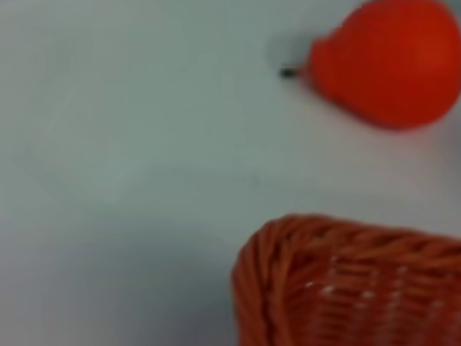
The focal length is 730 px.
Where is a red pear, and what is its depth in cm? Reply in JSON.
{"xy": [392, 59], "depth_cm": 43.0}
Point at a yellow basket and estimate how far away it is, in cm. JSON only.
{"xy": [386, 327], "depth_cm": 30.7}
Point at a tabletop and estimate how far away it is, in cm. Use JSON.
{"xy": [28, 173], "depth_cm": 37.0}
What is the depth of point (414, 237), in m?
0.295
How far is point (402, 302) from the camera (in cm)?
30.1
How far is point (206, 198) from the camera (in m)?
0.387
